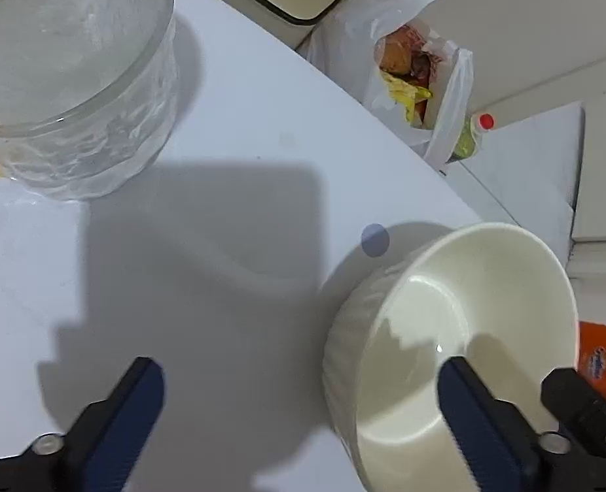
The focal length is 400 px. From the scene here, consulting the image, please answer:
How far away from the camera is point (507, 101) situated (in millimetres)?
765

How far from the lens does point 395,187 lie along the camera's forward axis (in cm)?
18.1

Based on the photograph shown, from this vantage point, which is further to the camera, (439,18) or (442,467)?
(439,18)

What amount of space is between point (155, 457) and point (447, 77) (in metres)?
0.728

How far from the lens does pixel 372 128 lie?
17.8 centimetres

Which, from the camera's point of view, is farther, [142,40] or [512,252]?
[512,252]

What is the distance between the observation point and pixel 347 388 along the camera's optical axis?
116mm

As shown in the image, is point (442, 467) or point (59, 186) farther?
point (442, 467)

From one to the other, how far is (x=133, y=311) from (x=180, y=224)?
38mm

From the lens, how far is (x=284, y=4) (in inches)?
25.43

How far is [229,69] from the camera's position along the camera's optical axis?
156 millimetres

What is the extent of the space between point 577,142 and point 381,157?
1.601 m

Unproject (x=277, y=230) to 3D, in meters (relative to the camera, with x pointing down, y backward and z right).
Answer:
(-0.006, -0.162, -0.010)

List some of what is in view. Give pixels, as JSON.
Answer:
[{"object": "glass cup", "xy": [38, 10]}]

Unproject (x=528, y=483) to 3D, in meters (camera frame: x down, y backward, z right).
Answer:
(0.048, -0.062, 0.046)

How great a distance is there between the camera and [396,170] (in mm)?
182

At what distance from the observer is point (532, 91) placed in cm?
69.7

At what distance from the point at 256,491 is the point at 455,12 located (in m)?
0.807
